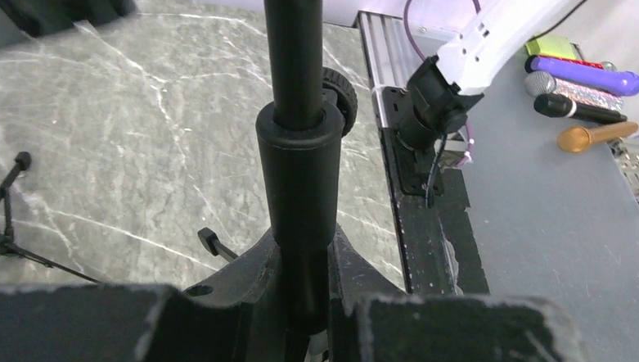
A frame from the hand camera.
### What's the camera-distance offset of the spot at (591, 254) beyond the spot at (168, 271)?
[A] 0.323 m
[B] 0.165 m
[B] 0.165 m

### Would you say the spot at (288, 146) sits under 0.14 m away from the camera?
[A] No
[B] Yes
[B] Yes

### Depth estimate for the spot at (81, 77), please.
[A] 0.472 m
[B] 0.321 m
[A] 0.472 m

